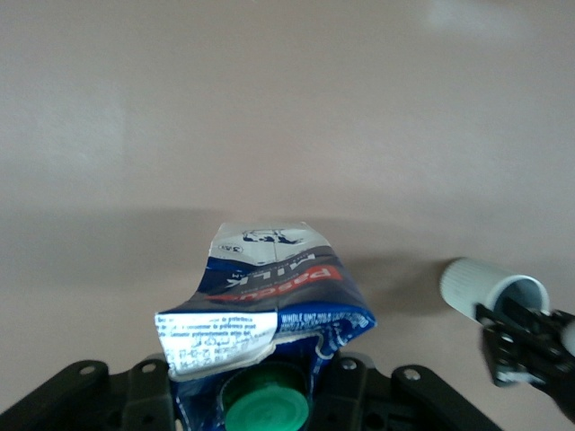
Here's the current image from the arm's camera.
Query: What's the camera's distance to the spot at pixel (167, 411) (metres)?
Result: 0.088 metres
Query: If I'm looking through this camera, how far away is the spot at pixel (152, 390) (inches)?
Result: 4.0 inches
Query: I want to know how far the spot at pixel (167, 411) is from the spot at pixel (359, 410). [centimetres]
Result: 5.2 centimetres
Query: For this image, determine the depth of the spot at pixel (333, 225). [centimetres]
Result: 45.9 centimetres
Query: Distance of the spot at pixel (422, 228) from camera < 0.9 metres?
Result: yes
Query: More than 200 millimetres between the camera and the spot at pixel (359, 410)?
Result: no
